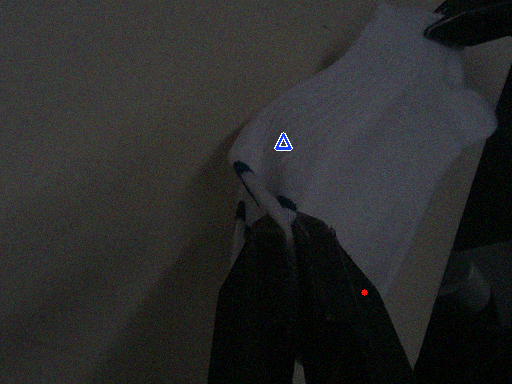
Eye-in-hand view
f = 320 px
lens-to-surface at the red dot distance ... 0.06 metres
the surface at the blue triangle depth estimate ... 0.11 metres
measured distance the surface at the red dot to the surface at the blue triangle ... 0.06 metres
